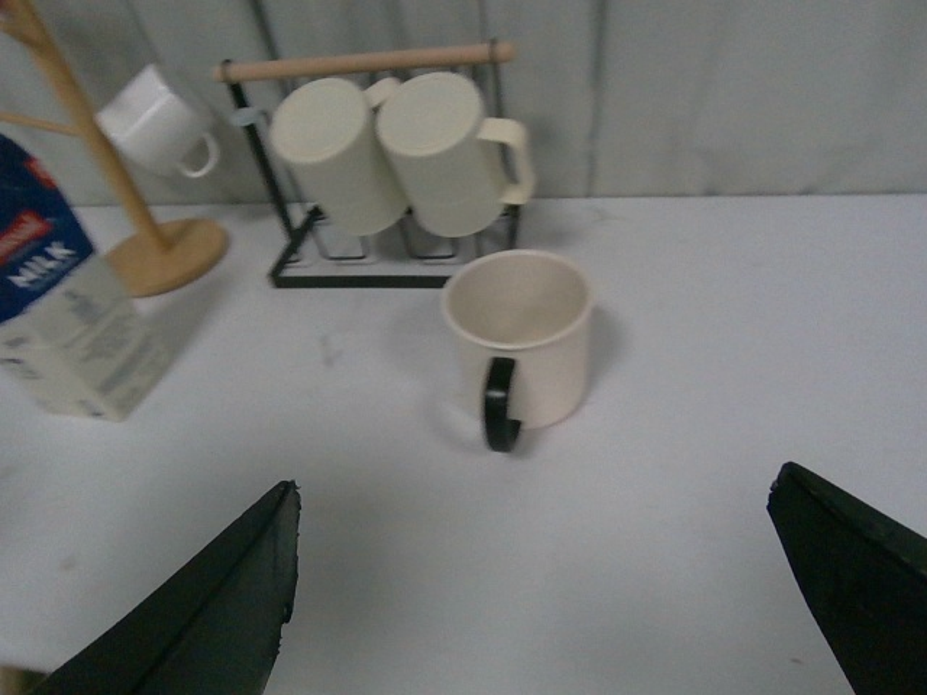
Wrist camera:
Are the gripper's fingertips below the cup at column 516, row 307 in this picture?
Yep.

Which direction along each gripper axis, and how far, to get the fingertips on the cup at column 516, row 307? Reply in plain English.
Shift 29 mm to the right, 111 mm down and 304 mm forward.

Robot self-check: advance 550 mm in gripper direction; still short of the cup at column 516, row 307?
Nope.

